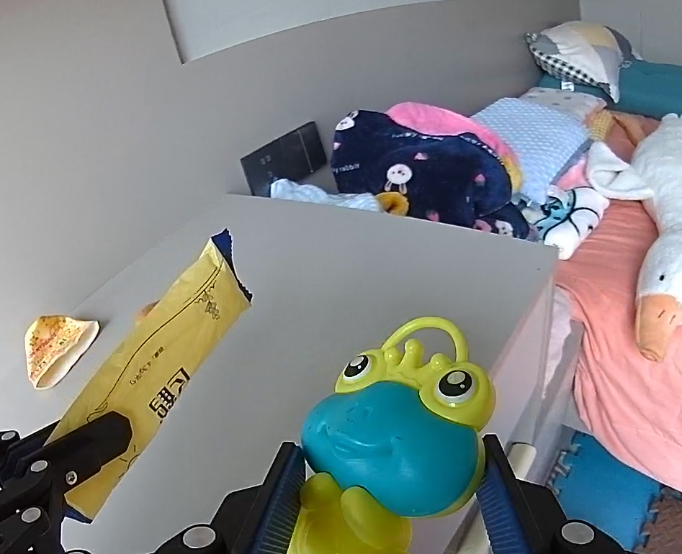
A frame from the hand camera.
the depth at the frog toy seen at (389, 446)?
Approx. 96 millimetres
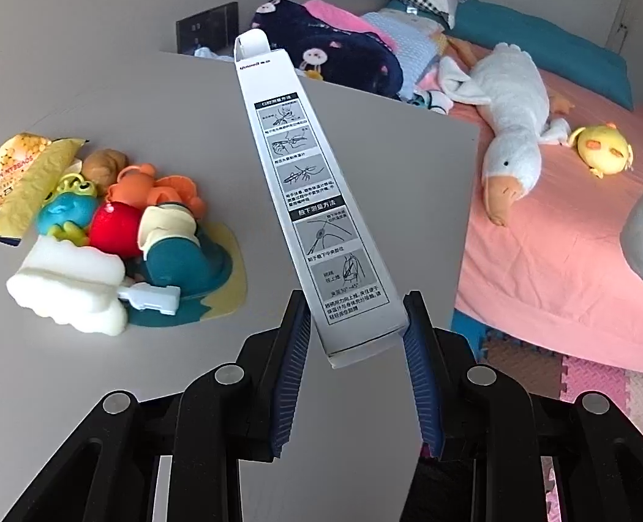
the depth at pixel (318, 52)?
Approx. 578 millimetres
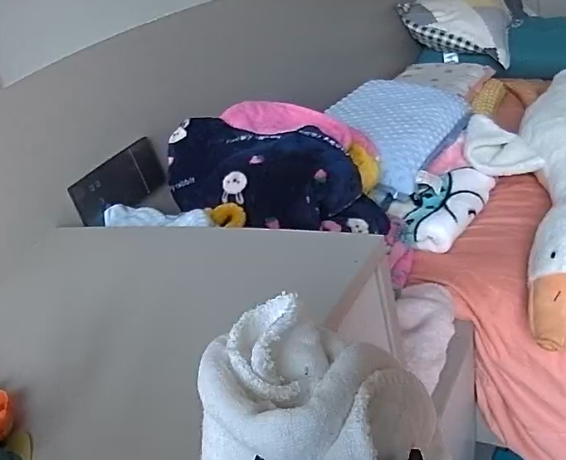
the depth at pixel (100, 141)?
Approx. 753 millimetres
